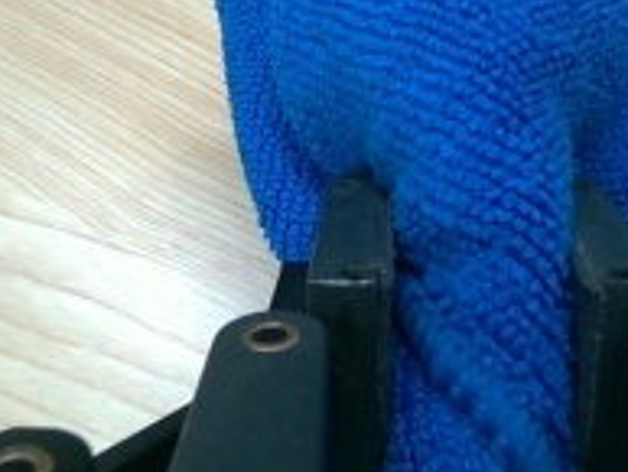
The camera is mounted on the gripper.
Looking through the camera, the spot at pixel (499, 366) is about 0.081 m away.
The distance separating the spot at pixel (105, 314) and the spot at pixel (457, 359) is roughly 0.103 m.
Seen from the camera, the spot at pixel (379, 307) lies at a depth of 0.075 m.
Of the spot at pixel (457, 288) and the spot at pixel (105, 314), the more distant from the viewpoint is the spot at pixel (105, 314).
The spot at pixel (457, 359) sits 0.082 m from the camera.
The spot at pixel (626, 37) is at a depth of 0.092 m.
